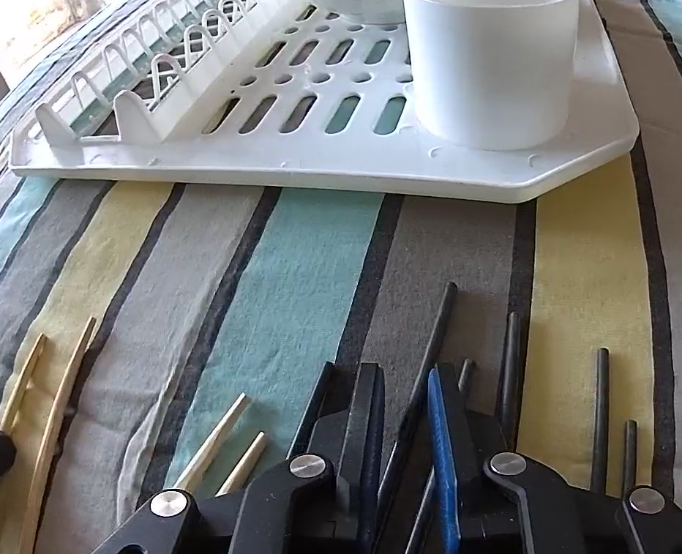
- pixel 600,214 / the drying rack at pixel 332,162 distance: 10.7 cm
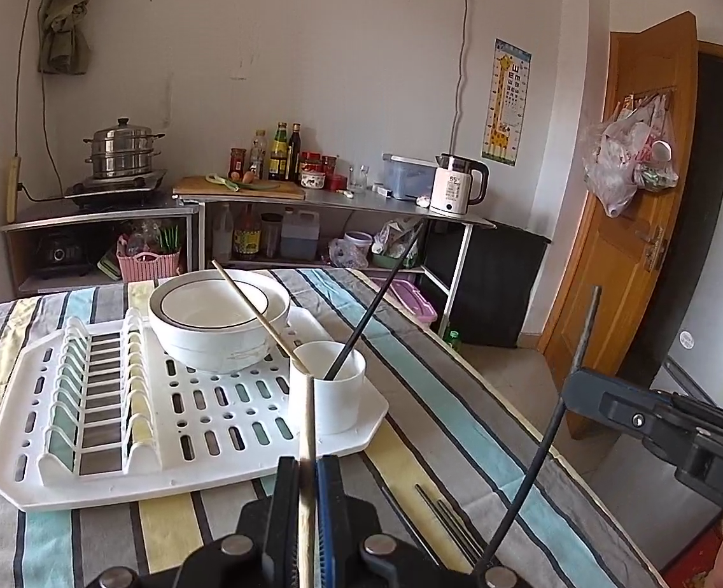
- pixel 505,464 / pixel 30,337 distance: 61.3 cm
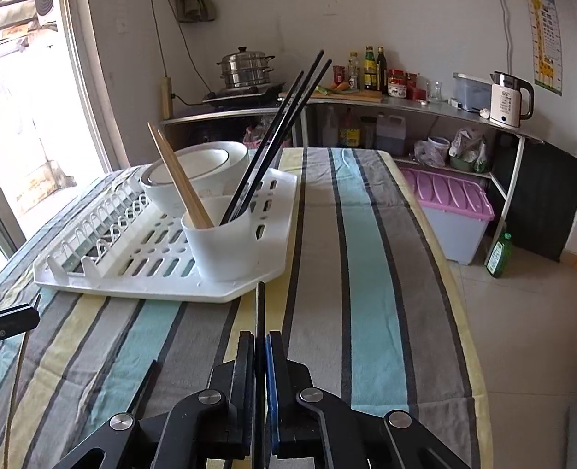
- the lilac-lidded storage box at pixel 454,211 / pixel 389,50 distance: 90.0 cm
